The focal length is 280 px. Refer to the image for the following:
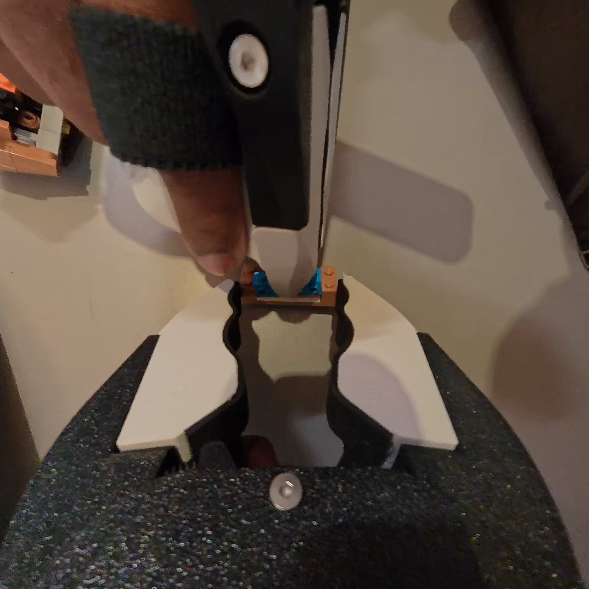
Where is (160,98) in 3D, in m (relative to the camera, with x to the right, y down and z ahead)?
(-0.024, -0.035, 0.051)

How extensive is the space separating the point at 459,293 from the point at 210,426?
0.527 ft

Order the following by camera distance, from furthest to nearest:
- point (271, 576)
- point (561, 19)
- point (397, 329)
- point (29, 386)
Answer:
point (561, 19) → point (29, 386) → point (397, 329) → point (271, 576)

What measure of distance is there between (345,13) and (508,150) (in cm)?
16.1

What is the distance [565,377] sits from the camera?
167mm

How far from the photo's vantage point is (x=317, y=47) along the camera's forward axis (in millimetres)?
55

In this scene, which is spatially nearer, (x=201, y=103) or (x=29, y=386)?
(x=201, y=103)

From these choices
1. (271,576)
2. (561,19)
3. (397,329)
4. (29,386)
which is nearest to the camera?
(271,576)

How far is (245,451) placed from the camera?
103mm

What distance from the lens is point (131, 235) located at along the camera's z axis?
15.5 centimetres

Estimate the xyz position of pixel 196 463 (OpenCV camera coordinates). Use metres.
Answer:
(-0.024, 0.041, 0.065)

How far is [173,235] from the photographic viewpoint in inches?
6.20

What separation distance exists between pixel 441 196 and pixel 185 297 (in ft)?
0.548

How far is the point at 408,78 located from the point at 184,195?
0.199 metres

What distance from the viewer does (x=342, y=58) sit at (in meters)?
0.097

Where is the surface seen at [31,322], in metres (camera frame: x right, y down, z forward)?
(-0.137, 0.015, 0.142)

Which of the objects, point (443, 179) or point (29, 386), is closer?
point (29, 386)

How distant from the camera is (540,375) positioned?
16.5cm

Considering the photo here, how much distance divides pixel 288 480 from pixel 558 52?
26.1 centimetres

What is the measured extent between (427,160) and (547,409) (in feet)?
0.540

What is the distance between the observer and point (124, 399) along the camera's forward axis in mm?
69

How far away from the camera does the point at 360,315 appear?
0.100 meters

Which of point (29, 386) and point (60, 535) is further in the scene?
point (29, 386)
